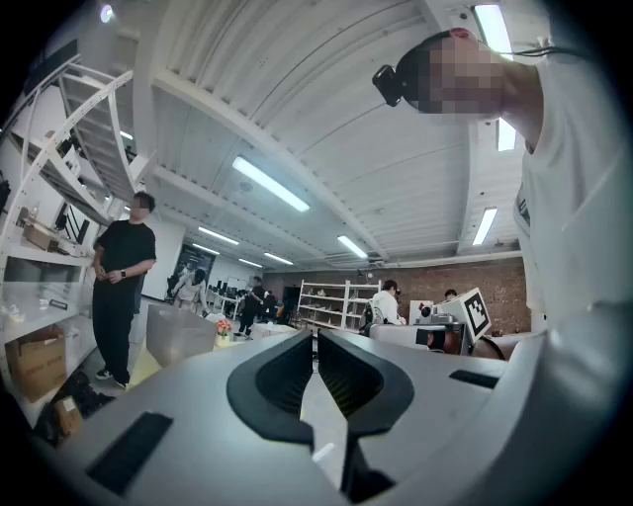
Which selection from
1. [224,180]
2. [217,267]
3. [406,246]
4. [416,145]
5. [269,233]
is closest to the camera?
[416,145]

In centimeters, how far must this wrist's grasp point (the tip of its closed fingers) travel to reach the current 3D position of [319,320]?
528.5

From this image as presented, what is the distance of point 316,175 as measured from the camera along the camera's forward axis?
2.056 metres

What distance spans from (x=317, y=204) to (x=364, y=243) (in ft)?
6.171

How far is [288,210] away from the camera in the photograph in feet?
10.154

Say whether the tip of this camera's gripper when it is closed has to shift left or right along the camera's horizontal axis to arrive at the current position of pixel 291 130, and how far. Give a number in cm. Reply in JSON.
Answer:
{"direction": "left", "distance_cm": 29.0}

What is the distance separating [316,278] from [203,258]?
4614 mm

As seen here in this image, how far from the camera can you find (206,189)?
259.0 cm

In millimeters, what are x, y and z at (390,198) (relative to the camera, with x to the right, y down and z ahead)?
(1215, -973, 2206)

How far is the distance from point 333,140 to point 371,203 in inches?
50.07

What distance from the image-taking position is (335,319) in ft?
15.171

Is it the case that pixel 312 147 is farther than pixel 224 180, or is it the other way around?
pixel 224 180

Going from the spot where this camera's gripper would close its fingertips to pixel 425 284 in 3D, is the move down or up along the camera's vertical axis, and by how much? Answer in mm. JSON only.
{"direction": "down", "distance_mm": 677}

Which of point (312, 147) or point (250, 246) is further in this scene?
point (250, 246)

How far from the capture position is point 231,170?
2.113 meters

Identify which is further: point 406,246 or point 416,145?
point 406,246

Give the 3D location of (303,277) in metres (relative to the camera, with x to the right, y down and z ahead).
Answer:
(-0.516, 0.815, 6.170)

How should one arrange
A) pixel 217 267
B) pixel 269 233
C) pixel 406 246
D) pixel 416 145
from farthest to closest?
pixel 217 267, pixel 269 233, pixel 406 246, pixel 416 145

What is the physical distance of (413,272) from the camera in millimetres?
3882

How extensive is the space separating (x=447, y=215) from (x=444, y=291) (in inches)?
85.38

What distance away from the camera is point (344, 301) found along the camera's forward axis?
4342 mm

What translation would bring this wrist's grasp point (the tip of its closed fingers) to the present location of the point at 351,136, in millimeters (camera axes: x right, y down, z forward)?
(398, -1420, 1290)

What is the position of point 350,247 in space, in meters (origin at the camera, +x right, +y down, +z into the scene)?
(0.800, -0.231, 3.367)

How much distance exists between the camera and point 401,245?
3667 millimetres

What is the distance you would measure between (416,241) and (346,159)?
2771mm

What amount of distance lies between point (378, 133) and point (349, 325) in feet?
15.709

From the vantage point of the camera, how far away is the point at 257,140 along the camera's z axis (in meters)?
1.383
